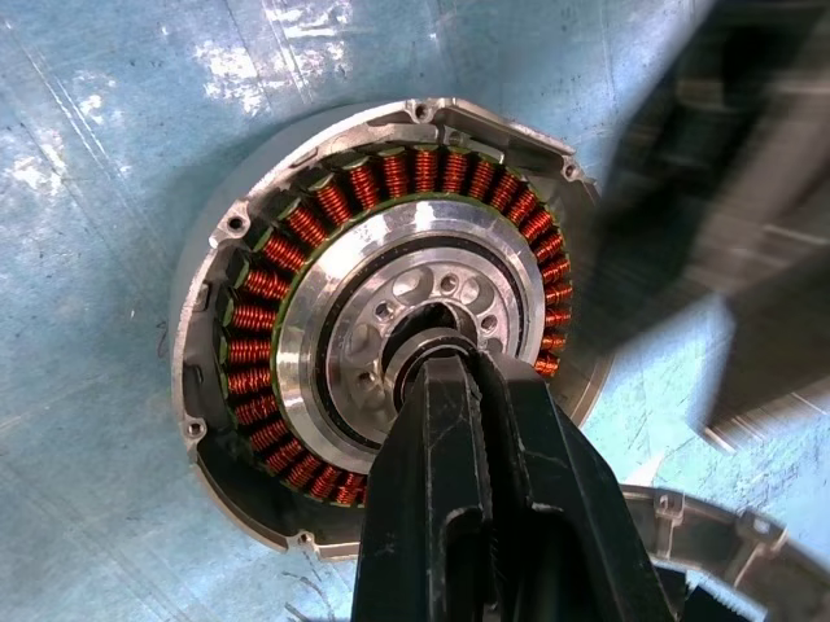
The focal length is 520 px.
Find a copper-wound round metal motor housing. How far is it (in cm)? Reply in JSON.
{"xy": [391, 233], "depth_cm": 9.6}
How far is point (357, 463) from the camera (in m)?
0.106
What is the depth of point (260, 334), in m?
0.094
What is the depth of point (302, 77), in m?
0.100
